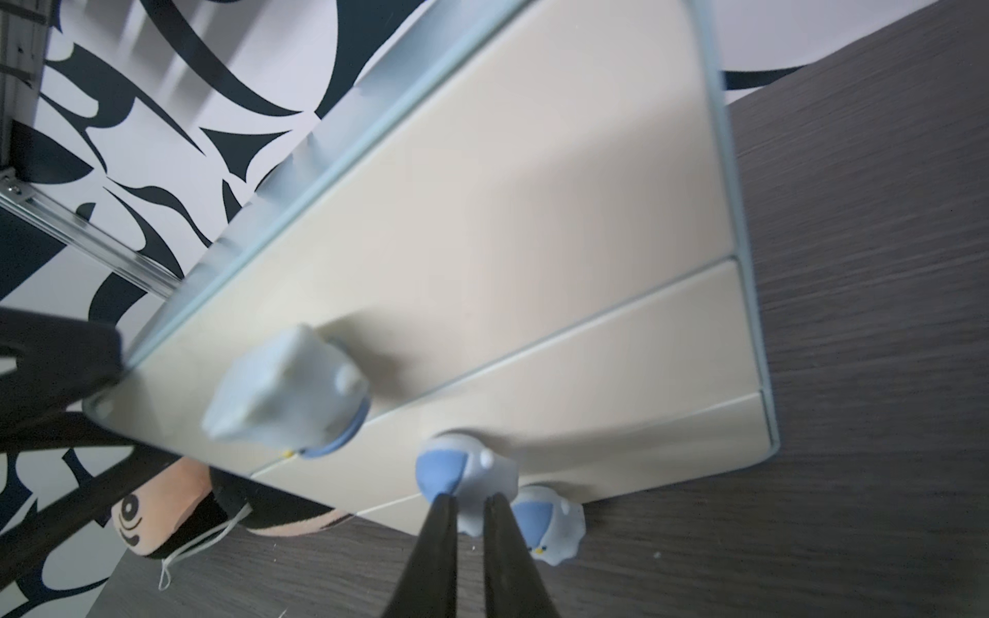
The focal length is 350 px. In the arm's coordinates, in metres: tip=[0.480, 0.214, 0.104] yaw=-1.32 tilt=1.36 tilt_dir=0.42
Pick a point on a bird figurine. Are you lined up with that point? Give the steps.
Bird figurine: pixel (547, 516)
Where the gripper would land if lowered straight down: (480, 509)
Error right in the image ≈ 0.000 m
Error up in the image ≈ 0.009 m (as if seen from straight overhead; perspective puts the point's pixel below the landing spot)
Image right, in the arm's axes = (cos(yaw), sin(yaw)) = (cos(-1.32), sin(-1.32)) = (0.248, -0.969)
Image up, in the arm's axes = (-sin(yaw), cos(yaw)) = (0.969, 0.248)
Move = error right * image right + error up * image up = 0.000 * (0.248, -0.969) + 0.009 * (0.969, 0.248) = (0.009, 0.002) m
Target = tip + move = (0.480, 0.214) + (0.009, 0.002) = (0.489, 0.216) m
Length of the move = sqrt(0.009^2 + 0.002^2) = 0.009 m
Lined up (within 0.02 m)? 0.009 < 0.02, so yes
